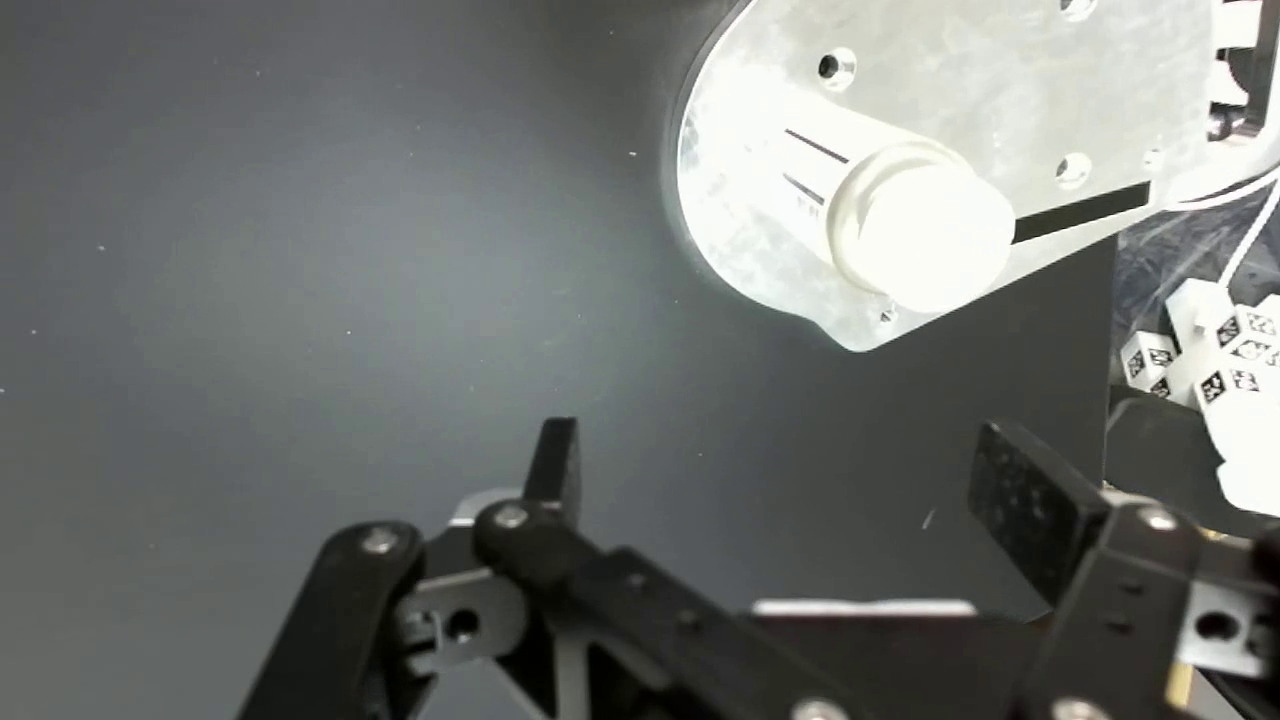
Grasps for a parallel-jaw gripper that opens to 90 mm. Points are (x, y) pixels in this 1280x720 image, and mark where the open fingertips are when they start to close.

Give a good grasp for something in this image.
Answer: [[833, 310], [964, 114]]

